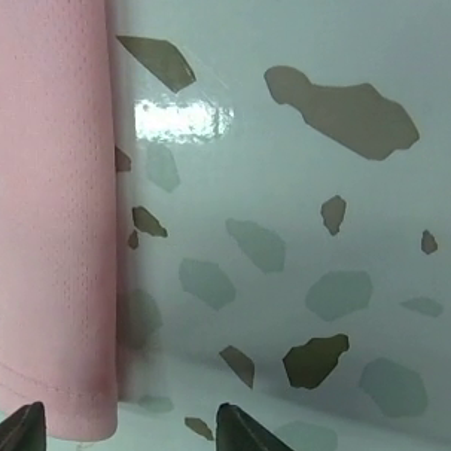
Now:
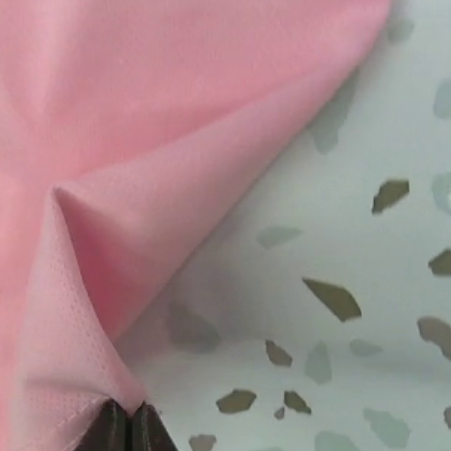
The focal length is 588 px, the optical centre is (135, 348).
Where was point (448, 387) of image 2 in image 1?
[320, 172]
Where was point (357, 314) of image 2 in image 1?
[191, 79]
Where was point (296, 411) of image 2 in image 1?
[151, 234]
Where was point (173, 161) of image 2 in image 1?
out of view
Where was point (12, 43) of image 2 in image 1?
out of view
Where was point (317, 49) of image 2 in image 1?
out of view
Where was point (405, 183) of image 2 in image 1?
out of view
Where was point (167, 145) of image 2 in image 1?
out of view
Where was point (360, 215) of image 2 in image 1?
out of view
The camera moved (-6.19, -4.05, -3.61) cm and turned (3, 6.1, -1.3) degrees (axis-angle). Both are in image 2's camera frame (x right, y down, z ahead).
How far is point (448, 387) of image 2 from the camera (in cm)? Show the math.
Match in image 1: (320, 172)
Lens distortion: small
Without the rotation = (320, 172) rotated by (-3, -6.1, 1.3) degrees = (255, 213)
Disparity in x = 255 - 448 = -193 px
Pixels from centre = 255 - 135 = 120 px
Depth = (focal length * move right - pixels from centre * move ahead) / disparity = (588 * (-6.19) - 120 * (-3.61)) / (-193) = (-3639.72 - (-433.2)) / (-193) = -3206.52 / (-193) = 16.6 cm
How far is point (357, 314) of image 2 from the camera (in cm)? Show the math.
Match in image 1: (191, 79)
Lens distortion: small
Without the rotation = (191, 79) rotated by (-3, -6.1, 1.3) degrees = (133, 117)
Disparity in x = 133 - 357 = -224 px
Pixels from centre = 133 - 135 = -2 px
Depth = (focal length * move right - pixels from centre * move ahead) / disparity = (588 * (-6.19) - (-2) * (-3.61)) / (-224) = (-3639.72 - 7.22) / (-224) = -3646.94 / (-224) = 16.3 cm
